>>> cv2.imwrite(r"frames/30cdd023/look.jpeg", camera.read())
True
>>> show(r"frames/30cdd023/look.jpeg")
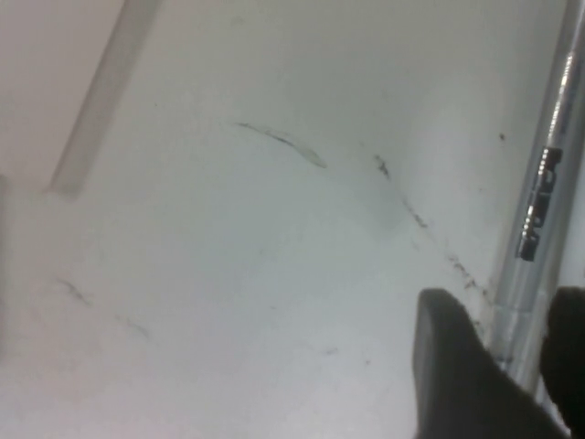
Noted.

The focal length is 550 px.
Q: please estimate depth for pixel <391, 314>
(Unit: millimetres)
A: Roughly 166 mm.
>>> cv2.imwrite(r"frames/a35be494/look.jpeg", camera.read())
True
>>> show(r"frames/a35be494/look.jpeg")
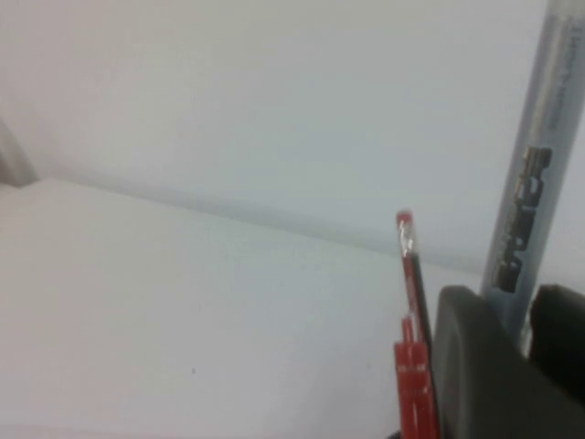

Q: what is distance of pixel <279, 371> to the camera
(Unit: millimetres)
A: Roughly 418 mm.
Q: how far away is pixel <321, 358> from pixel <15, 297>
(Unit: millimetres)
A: Roughly 330 mm.
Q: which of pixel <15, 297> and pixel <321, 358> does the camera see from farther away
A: Pixel <15, 297>.
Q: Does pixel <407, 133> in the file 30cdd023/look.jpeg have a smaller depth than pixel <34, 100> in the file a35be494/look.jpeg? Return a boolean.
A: True
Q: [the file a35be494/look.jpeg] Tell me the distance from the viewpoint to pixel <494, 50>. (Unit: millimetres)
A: Roughly 401 mm.
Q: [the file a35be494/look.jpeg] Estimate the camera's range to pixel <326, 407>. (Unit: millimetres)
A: Roughly 377 mm.
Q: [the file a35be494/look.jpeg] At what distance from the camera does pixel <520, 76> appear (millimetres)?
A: Roughly 400 mm.
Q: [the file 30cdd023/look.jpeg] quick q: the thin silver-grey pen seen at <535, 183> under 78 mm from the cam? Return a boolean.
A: False
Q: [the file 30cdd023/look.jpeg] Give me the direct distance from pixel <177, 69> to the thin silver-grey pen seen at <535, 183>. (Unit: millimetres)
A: Roughly 102 mm.
